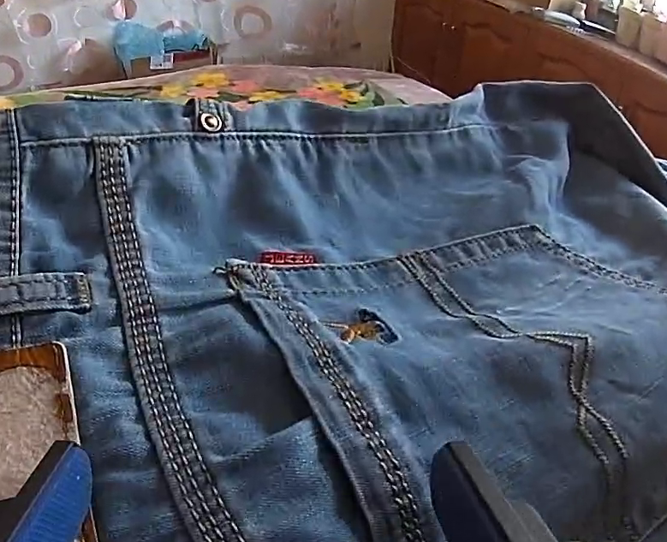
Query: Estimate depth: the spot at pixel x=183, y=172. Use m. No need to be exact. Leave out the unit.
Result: 0.17
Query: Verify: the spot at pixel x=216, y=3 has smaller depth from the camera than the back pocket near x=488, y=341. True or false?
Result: false
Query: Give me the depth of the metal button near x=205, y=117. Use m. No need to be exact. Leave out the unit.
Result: 0.18
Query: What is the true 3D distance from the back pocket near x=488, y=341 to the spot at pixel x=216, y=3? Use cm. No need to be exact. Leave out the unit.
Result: 179
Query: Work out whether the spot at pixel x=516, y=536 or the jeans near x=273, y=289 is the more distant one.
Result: jeans near x=273, y=289
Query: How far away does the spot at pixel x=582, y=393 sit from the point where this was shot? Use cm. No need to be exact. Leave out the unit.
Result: 14
